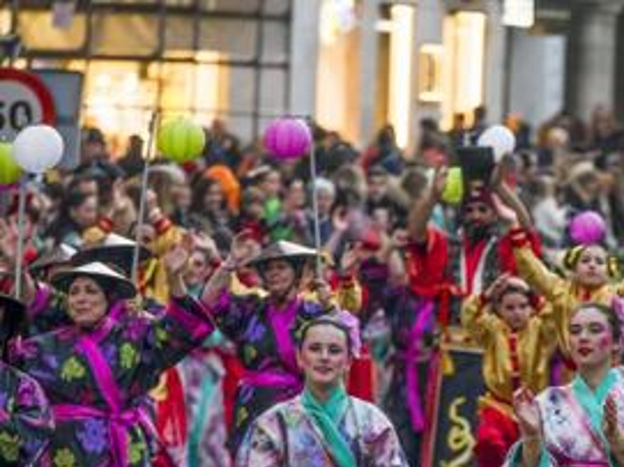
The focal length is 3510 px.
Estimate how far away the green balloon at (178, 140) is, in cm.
1821.9
